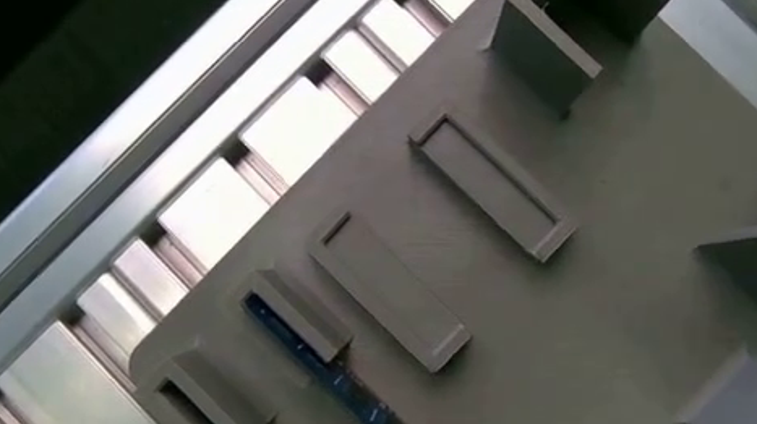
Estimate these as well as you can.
The length of the grey holder block at (x=347, y=250) is about 56 millimetres.
To grasp the grey holder block at (x=347, y=250), the gripper must open about 19 millimetres.
Measured from the camera, the grey holder block at (x=347, y=250) is 200 millimetres away.
